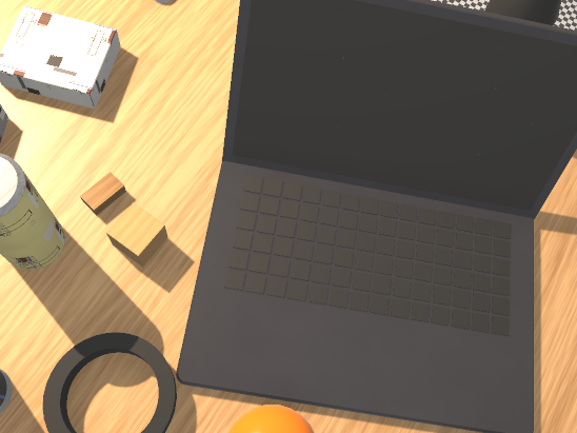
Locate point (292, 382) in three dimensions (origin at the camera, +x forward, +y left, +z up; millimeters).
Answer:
(537, -3, -142)

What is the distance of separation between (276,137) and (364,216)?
0.113 metres

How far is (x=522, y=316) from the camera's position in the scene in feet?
1.899

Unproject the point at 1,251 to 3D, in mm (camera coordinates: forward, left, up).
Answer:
(507, 228, -28)

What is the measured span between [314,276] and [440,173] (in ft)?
0.507

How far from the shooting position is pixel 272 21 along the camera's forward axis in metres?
0.498

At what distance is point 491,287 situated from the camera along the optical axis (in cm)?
58.6

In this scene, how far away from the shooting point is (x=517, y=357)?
565 millimetres

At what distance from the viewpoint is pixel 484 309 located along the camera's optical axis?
576mm

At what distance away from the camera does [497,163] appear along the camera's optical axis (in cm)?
57.3

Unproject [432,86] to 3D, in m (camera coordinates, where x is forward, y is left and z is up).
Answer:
(0.524, -0.122, 0.110)

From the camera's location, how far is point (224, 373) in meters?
0.534

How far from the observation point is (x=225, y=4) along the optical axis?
68.1 cm

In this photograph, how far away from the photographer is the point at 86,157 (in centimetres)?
60.2
